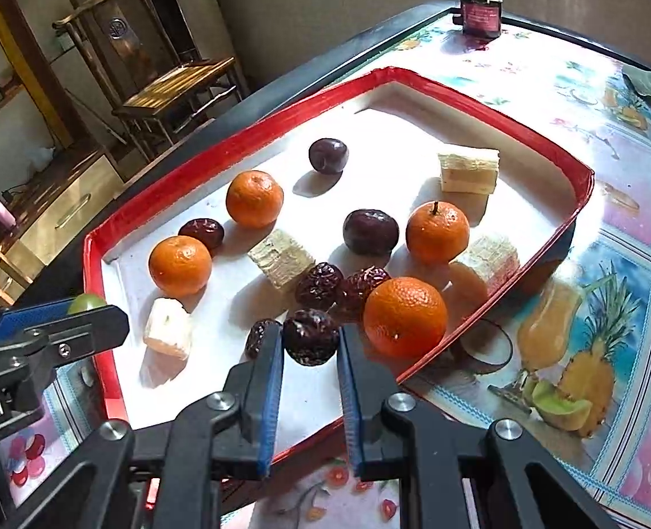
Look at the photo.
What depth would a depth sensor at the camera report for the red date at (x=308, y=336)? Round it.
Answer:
0.11 meters
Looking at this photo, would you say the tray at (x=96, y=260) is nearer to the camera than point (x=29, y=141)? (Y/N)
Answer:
Y
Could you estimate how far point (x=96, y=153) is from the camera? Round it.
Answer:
1.28 meters
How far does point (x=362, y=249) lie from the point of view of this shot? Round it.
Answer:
0.18 meters
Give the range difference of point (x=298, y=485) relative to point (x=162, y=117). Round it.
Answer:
-0.90 meters
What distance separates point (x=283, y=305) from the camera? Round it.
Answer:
0.18 meters
